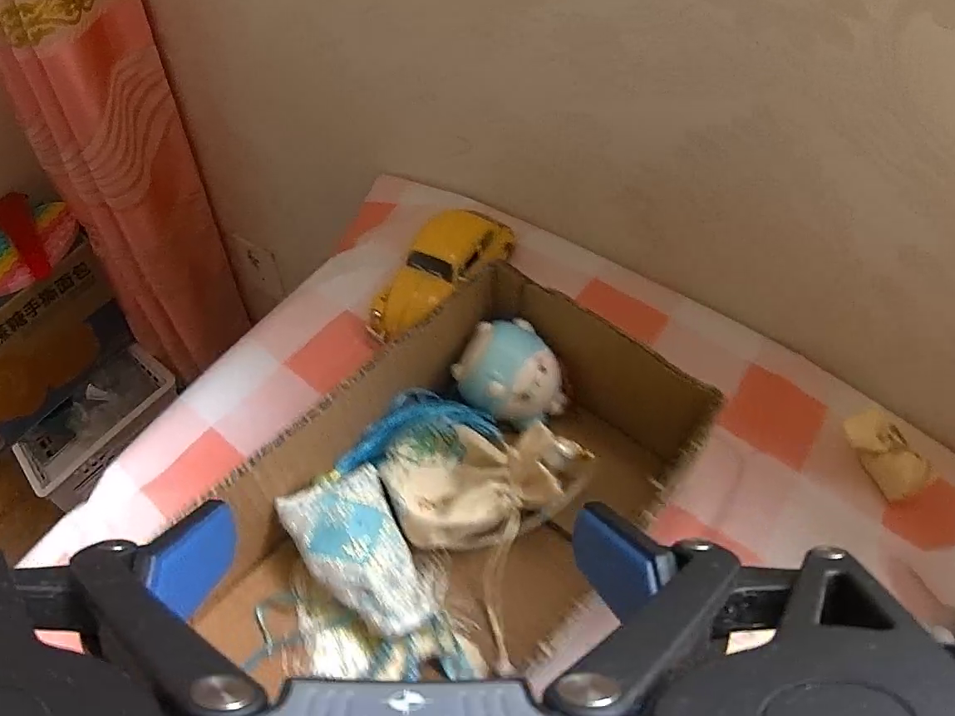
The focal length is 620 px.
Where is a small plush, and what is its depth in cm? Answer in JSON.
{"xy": [506, 373], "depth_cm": 28.3}
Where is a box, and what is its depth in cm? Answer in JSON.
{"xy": [17, 355], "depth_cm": 76.6}
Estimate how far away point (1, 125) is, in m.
0.790
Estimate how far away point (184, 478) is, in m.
0.318
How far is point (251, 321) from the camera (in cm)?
93.8
